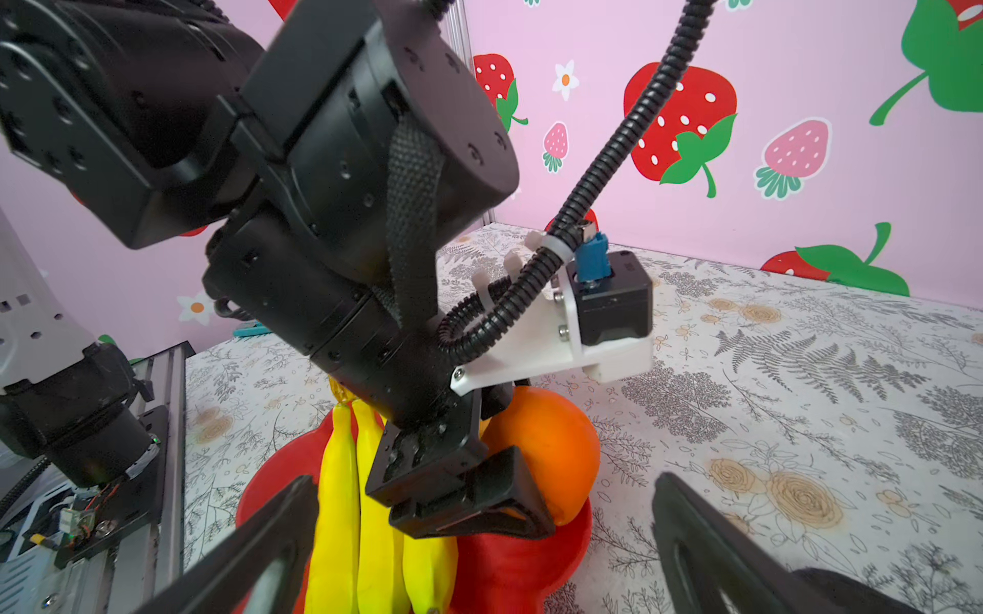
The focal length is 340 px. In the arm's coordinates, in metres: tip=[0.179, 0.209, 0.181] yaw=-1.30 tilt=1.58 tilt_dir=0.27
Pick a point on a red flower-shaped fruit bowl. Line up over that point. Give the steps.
Red flower-shaped fruit bowl: pixel (511, 563)
Where the gripper would land: below the image
Gap right in the image ≈ -0.005 m
Gap up in the image ≈ 0.063 m
Image right, in the arm's axes = (cos(yaw), sin(yaw)) = (cos(-1.30), sin(-1.30)) = (0.267, -0.964)
Image up, in the arm's axes = (-sin(yaw), cos(yaw)) = (0.964, 0.267)
Move = gap right × image right + gap up × image up = -0.005 × (0.267, -0.964) + 0.063 × (0.964, 0.267) = (0.059, 0.022) m
New position = tip + move = (0.179, 0.209) + (0.059, 0.022) = (0.238, 0.231) m
Length of the move = √(0.059² + 0.022²) = 0.063 m
Lined up already (within 0.02 m)? 0.063 ≥ 0.02, so no
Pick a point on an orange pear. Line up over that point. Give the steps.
Orange pear: pixel (548, 446)
Where the gripper would land: below the image
Gap right in the image ≈ 0.024 m
Gap up in the image ≈ 0.047 m
Image right, in the arm's axes = (cos(yaw), sin(yaw)) = (cos(-1.30), sin(-1.30)) = (0.267, -0.964)
Image up, in the arm's axes = (-sin(yaw), cos(yaw)) = (0.964, 0.267)
Move = gap right × image right + gap up × image up = 0.024 × (0.267, -0.964) + 0.047 × (0.964, 0.267) = (0.052, -0.011) m
New position = tip + move = (0.179, 0.209) + (0.052, -0.011) = (0.231, 0.198) m
Length of the move = √(0.052² + (-0.011)²) = 0.053 m
Lined up already (within 0.02 m)? 0.053 ≥ 0.02, so no
